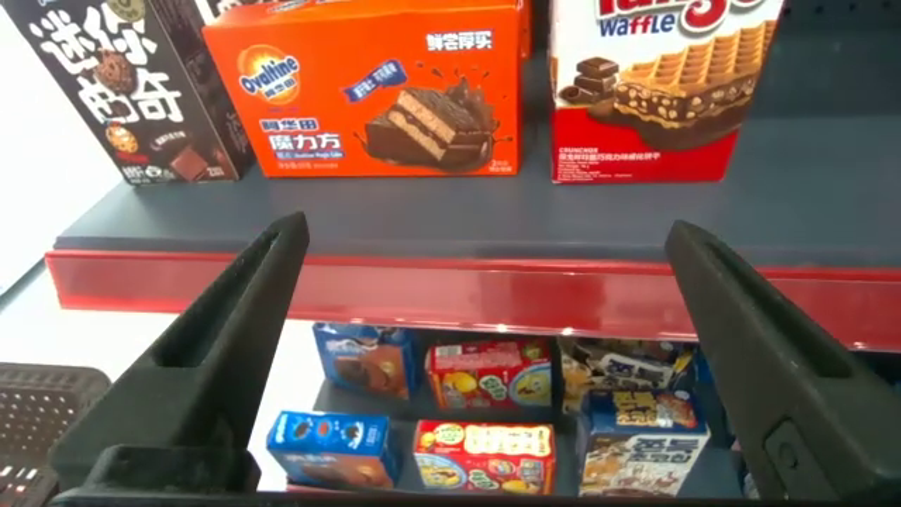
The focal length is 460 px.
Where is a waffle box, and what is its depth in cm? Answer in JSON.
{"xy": [658, 61], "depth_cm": 22.1}
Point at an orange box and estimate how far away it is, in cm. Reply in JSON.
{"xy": [373, 82], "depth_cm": 25.6}
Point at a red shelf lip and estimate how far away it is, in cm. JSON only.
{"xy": [545, 296], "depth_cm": 24.2}
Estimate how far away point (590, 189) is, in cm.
27.0
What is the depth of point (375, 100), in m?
0.264
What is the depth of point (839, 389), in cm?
7.5
